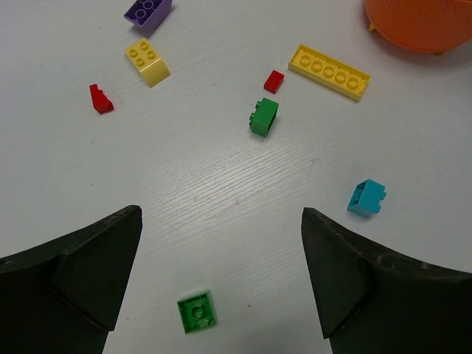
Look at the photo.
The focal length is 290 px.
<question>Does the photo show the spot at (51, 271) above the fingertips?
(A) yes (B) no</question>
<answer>B</answer>
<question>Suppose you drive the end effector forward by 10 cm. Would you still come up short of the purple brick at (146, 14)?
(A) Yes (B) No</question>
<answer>A</answer>
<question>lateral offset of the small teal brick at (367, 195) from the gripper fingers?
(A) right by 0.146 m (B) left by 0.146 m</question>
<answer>A</answer>
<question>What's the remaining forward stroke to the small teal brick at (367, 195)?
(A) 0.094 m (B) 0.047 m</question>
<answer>A</answer>
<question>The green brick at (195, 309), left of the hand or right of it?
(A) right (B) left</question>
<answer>B</answer>
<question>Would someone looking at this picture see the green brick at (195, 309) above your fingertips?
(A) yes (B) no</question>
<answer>B</answer>
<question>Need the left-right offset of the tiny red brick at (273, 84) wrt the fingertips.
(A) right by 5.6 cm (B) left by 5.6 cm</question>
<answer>A</answer>
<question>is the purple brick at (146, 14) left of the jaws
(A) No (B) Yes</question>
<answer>B</answer>
